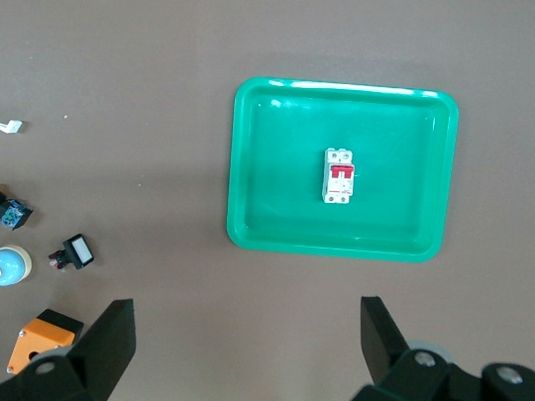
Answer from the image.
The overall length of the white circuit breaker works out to 8 centimetres.
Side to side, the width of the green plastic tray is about 33 centimetres.
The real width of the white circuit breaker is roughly 4 centimetres.
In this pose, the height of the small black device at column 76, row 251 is 3 centimetres.
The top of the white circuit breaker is 6 centimetres above the tabletop.
